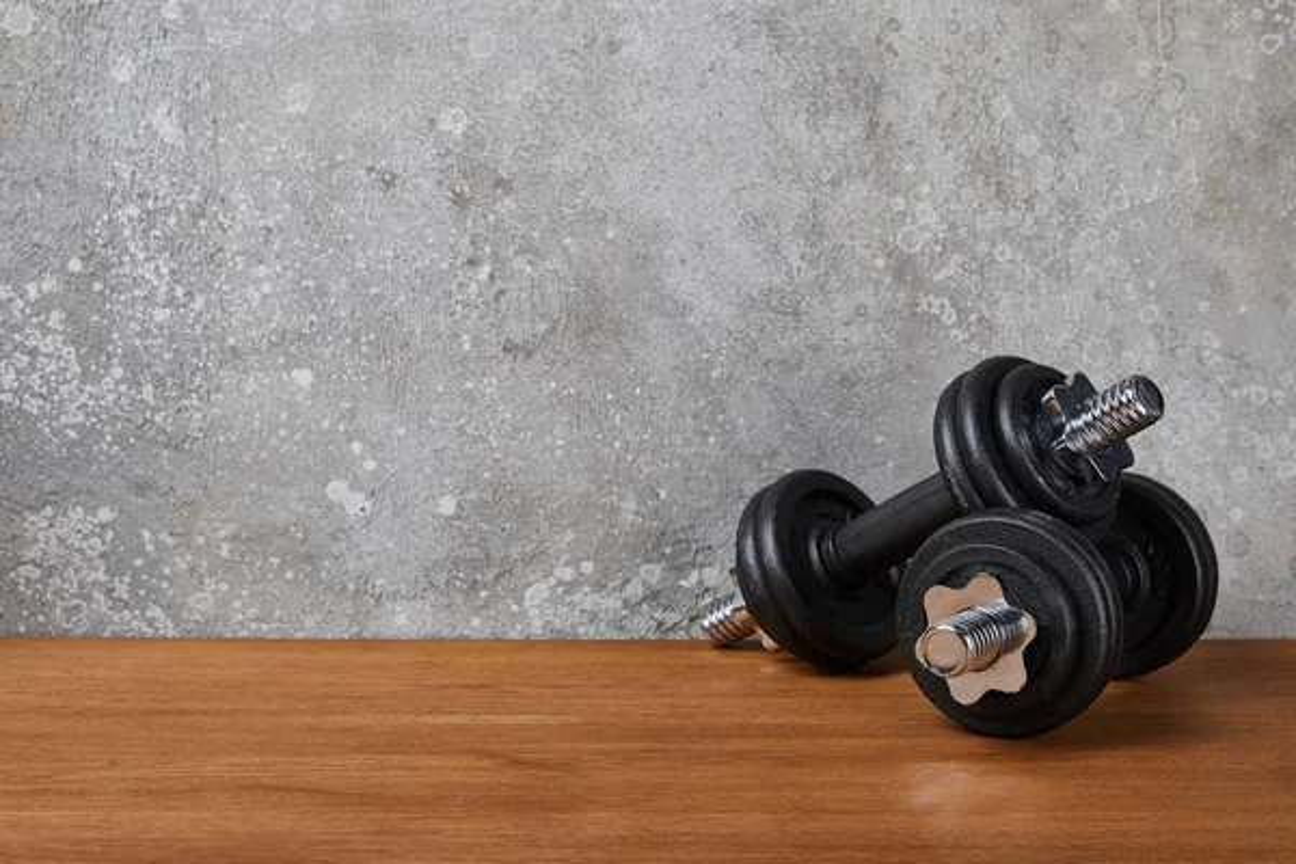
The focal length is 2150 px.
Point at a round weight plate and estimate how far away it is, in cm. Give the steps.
Location: (1033, 588)
Edges: (966, 517), (1076, 713)
Apparent span = sqrt((1076 - 966)**2 + (713 - 517)**2) = 225 px
True span ~ 13.8 cm
Distance from the camera = focal length * true span / apparent span = 2150 * 13.8 / 225 = 131.9 cm
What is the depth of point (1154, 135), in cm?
176.1
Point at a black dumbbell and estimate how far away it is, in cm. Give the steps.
Location: (979, 465)
Edges: (707, 633), (1148, 383)
Apparent span = sqrt((1148 - 707)**2 + (633 - 383)**2) = 507 px
True span ~ 35.8 cm
Distance from the camera = focal length * true span / apparent span = 2150 * 35.8 / 507 = 151.8 cm
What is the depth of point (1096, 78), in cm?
176.3
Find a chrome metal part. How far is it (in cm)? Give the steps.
Location: (975, 640)
Edges: (945, 586), (1001, 692)
Apparent span = sqrt((1001 - 945)**2 + (692 - 586)**2) = 120 px
True span ~ 7.3 cm
Distance from the camera = focal length * true span / apparent span = 2150 * 7.3 / 120 = 130.8 cm
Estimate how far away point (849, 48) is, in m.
1.76
